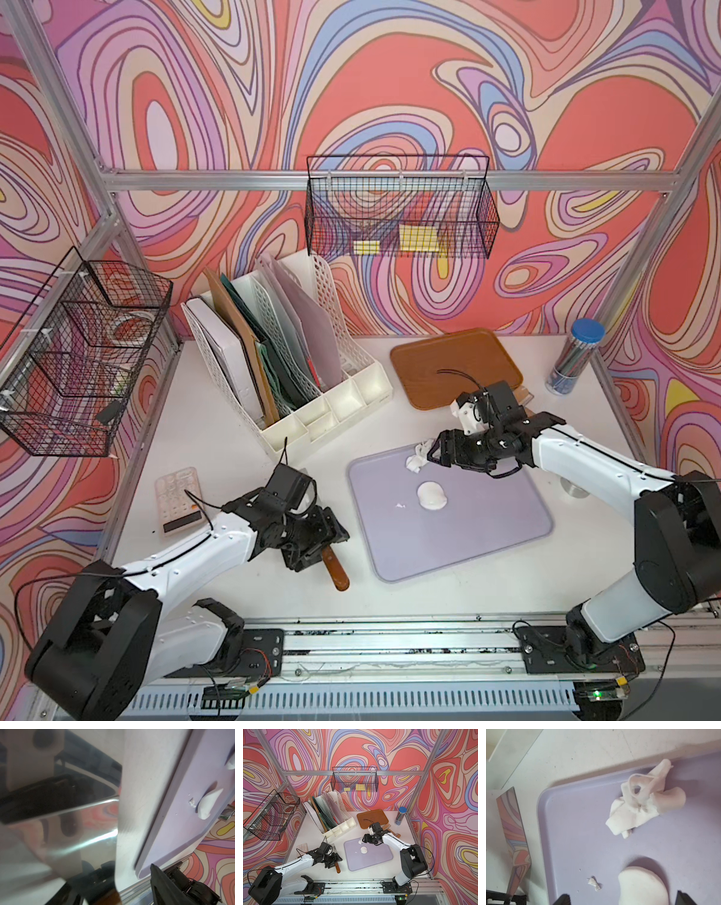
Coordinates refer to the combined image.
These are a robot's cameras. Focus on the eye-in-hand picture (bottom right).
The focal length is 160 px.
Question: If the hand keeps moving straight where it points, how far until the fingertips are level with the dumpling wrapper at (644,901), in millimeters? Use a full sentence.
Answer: Only counting the approach direction, the dumpling wrapper at (644,901) is forward of the fingertip plane by 56 millimeters.

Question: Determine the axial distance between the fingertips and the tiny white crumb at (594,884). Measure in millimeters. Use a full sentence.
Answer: The gripper's remaining advance to be level with the tiny white crumb at (594,884) is 89 millimeters.

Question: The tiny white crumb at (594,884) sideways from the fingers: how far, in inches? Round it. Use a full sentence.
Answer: The lateral move that lines the hand up with the tiny white crumb at (594,884) is 2 inches left.

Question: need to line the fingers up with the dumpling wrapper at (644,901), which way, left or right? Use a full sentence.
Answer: In this image, the dumpling wrapper at (644,901) sits on the gripper's right.

